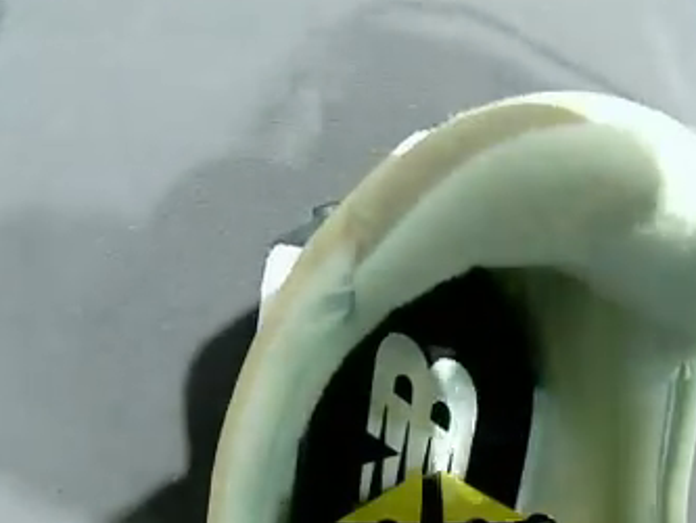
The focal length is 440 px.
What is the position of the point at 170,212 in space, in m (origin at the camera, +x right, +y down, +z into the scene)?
(-0.062, -0.018, 0.145)

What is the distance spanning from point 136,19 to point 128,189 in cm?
8.3

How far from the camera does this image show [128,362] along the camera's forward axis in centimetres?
13.3

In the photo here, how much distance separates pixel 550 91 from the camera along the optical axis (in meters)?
0.17

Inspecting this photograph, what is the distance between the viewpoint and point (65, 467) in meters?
0.12

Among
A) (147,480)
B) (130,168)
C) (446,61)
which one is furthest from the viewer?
(446,61)

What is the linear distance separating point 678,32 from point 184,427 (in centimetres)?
34.0

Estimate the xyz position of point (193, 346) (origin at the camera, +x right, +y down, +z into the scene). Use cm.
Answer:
(-5.1, 2.6, 13.7)

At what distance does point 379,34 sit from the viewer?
168 millimetres

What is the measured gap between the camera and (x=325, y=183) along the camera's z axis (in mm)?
152

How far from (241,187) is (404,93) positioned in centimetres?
7.1

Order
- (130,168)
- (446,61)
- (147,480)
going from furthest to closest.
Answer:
(446,61) > (130,168) > (147,480)

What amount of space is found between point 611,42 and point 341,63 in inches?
5.77

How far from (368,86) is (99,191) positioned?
10.7 centimetres

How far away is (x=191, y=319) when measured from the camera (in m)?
0.14

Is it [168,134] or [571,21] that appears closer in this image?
[168,134]

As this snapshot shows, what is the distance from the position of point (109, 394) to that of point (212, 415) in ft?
0.12

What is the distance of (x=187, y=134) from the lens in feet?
0.49

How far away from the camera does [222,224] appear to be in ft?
0.48

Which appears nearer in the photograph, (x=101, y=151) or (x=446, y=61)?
(x=101, y=151)

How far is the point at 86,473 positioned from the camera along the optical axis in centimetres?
12.3

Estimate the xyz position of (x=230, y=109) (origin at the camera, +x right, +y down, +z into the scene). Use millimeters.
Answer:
(-45, -56, 154)

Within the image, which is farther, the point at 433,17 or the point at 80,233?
the point at 433,17
